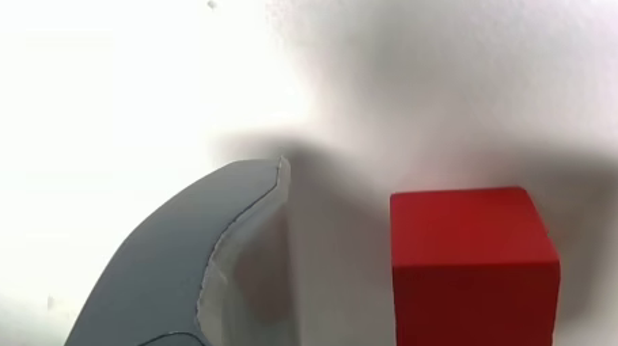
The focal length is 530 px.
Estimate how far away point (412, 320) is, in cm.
13.8
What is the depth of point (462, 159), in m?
0.158
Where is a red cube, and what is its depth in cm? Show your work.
Position in the image: (474, 280)
Endpoints: (393, 283), (560, 283)
Apparent span = 560 - 393 = 167 px
Real span ~ 4.0 cm
Distance = focal length * real span / apparent span = 530 * 4.0 / 167 = 12.7 cm
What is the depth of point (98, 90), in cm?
16.6
